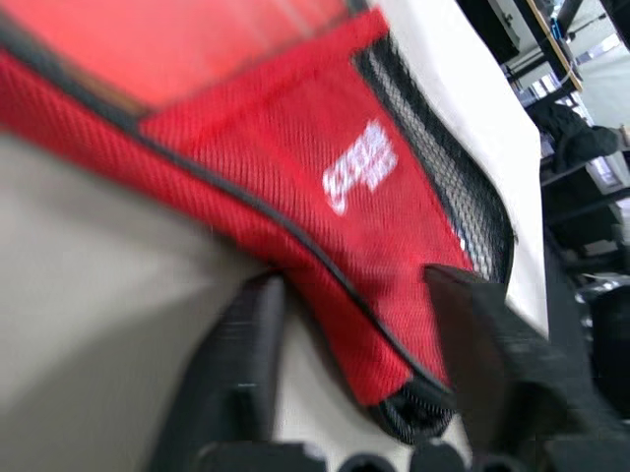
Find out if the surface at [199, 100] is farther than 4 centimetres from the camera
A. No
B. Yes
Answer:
B.
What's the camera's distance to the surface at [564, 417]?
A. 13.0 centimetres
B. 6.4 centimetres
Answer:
B.
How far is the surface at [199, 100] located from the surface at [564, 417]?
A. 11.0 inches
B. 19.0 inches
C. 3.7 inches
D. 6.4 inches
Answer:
C.
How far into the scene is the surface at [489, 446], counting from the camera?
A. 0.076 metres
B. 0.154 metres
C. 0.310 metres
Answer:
A.
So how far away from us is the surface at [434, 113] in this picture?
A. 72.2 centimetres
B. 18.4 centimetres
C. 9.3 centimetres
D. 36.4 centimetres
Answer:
B.
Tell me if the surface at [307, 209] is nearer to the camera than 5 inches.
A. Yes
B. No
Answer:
A.
